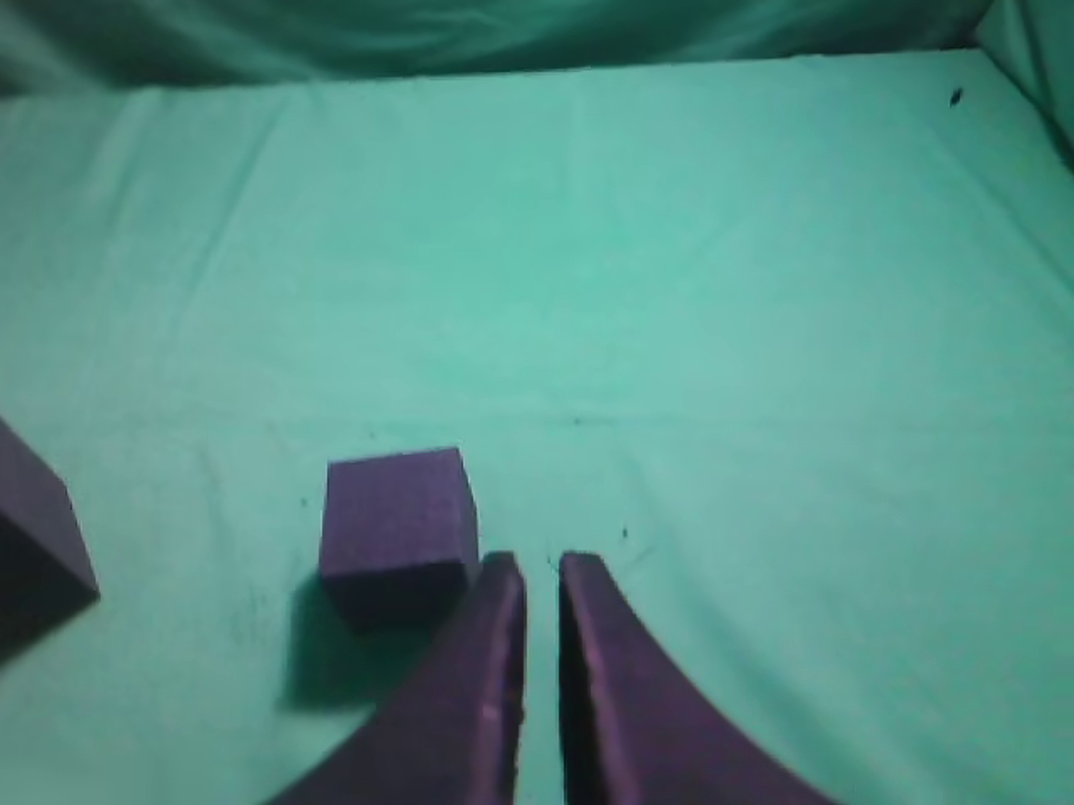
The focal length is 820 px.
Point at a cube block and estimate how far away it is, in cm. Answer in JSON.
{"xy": [396, 527], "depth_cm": 32.2}
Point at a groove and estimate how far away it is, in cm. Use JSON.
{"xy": [34, 537], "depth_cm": 32.5}
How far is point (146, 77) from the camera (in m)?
0.733
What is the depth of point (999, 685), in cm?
31.3
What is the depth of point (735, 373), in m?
0.429
